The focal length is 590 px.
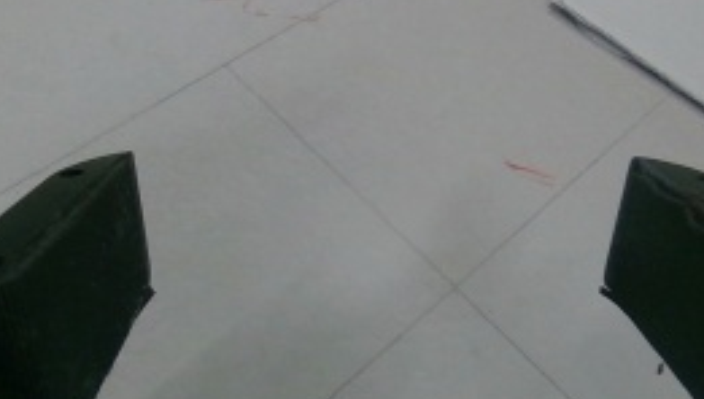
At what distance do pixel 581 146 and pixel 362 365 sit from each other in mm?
89

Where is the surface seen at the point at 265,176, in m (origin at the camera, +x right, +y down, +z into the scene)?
(-0.023, -0.006, 0.154)

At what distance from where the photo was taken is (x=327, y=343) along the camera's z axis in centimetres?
13.2

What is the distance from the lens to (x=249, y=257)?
0.464 feet

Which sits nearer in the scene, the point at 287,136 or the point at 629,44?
the point at 287,136

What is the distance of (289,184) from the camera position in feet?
0.50

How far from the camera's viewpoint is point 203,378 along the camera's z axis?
125mm

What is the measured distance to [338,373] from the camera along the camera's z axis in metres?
0.13

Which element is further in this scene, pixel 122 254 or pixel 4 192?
pixel 4 192

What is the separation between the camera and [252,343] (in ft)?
0.43

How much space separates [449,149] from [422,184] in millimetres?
14

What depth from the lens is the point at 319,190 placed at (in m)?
0.15

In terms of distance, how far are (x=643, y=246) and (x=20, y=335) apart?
0.09 meters

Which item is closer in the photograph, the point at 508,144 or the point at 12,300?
the point at 12,300

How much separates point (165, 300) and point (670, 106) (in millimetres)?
153

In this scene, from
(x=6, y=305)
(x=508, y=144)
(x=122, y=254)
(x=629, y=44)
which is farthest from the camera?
(x=629, y=44)

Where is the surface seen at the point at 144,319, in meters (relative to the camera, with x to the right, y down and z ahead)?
(-0.047, 0.027, 0.131)

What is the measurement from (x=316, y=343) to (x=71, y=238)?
0.07 meters

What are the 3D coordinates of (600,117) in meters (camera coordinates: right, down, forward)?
(0.072, -0.024, 0.173)

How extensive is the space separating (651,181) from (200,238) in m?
0.10

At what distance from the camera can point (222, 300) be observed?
0.443ft

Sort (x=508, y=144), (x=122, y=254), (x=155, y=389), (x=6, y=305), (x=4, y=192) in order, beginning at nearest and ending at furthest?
(x=6, y=305)
(x=122, y=254)
(x=155, y=389)
(x=4, y=192)
(x=508, y=144)

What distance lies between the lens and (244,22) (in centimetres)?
18.2
